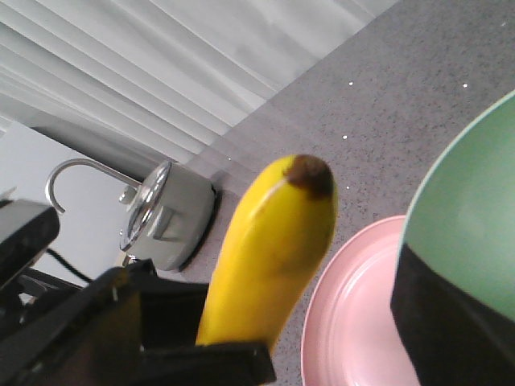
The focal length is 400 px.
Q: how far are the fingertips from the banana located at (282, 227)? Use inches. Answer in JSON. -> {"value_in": 0.8}
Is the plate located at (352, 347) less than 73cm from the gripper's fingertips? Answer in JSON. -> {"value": true}
